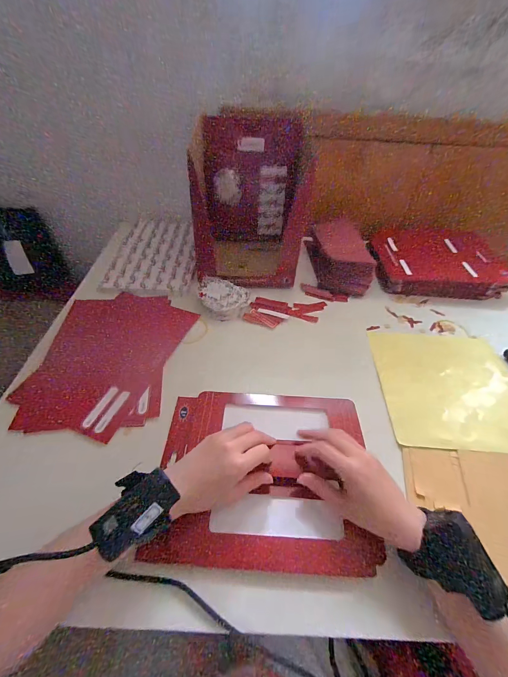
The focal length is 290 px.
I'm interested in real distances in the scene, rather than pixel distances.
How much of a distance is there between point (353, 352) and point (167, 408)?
1.046 feet

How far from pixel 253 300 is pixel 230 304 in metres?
0.069

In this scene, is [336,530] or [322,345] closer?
[336,530]

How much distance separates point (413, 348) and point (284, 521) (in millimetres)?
373

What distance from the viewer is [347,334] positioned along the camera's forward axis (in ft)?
1.716

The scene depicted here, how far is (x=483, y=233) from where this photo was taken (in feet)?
2.006

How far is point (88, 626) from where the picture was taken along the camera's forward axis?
0.872 ft

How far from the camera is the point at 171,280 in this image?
1.938 ft

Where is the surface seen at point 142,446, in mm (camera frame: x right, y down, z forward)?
(-145, 141, 372)

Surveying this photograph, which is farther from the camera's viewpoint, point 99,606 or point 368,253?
point 368,253

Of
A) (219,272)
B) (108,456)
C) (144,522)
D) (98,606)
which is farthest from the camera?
(219,272)

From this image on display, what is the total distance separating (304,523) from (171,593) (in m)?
0.160

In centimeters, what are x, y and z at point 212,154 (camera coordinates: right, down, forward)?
(-8.5, -37.9, 59.1)

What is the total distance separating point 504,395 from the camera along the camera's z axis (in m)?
0.463

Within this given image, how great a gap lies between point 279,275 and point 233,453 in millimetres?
409

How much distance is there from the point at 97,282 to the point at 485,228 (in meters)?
0.814

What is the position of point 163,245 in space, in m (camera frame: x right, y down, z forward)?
(-0.211, -0.217, 0.666)

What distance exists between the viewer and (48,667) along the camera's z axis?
237 millimetres

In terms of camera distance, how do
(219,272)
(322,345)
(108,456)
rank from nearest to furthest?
(108,456), (322,345), (219,272)

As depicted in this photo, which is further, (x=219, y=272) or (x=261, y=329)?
(x=219, y=272)

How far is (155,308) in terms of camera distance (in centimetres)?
54.3

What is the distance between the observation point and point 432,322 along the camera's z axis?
1.838ft

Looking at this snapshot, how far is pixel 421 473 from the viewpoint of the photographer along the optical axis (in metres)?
0.367
